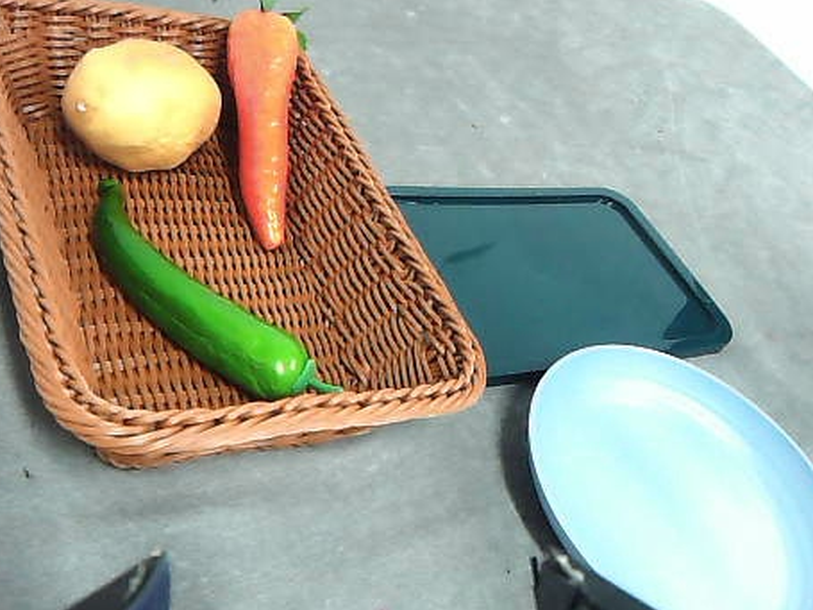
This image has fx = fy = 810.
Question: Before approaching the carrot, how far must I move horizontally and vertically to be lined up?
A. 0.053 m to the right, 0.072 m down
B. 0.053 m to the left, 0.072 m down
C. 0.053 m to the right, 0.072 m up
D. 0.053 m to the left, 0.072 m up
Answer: D. 0.053 m to the left, 0.072 m up

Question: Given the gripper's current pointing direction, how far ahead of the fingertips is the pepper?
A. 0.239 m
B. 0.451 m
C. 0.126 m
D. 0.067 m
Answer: A. 0.239 m

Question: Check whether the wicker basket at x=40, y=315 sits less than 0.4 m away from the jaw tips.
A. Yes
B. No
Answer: A. Yes

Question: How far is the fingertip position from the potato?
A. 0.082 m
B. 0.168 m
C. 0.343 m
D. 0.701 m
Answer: C. 0.343 m

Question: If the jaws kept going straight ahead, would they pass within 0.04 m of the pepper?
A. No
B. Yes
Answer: A. No

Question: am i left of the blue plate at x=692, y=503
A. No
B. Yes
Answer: B. Yes

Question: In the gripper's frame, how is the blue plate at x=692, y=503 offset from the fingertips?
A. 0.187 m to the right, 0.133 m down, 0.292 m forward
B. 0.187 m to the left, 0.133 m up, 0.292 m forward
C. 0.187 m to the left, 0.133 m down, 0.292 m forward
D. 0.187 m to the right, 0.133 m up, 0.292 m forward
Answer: A. 0.187 m to the right, 0.133 m down, 0.292 m forward

